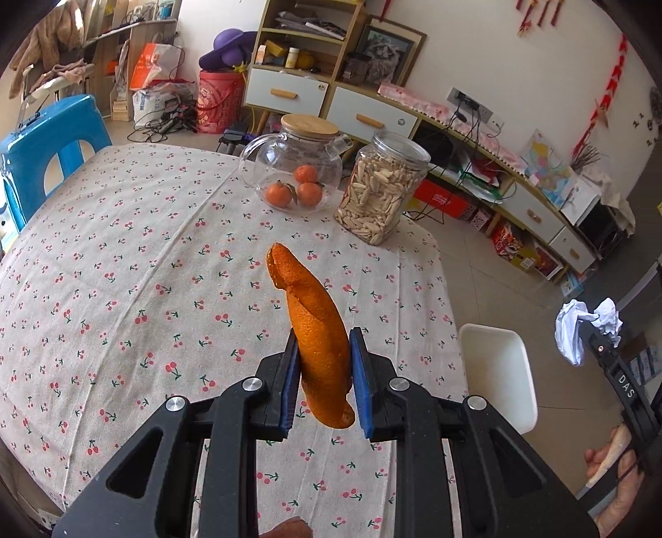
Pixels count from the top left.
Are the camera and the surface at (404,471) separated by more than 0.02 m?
yep
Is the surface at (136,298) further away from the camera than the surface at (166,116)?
nope
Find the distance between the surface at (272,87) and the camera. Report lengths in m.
approximately 0.884 m
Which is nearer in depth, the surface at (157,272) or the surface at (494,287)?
the surface at (157,272)
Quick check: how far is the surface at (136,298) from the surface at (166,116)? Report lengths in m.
approximately 1.465 m
